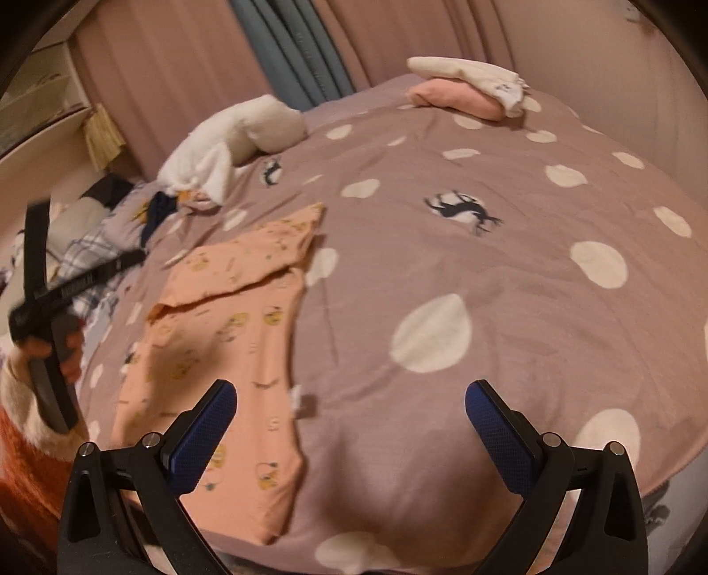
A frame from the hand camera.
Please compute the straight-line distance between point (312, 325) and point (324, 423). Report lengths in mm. approx. 104 millimeters
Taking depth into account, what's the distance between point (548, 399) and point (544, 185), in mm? approx. 292 millimeters
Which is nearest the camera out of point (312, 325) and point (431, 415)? point (431, 415)
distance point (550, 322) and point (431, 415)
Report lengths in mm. approx. 120 millimeters
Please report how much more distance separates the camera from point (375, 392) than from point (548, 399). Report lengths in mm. approx. 57 millimeters
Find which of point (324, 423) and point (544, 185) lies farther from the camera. point (544, 185)
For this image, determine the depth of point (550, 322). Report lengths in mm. approx. 176 millimeters
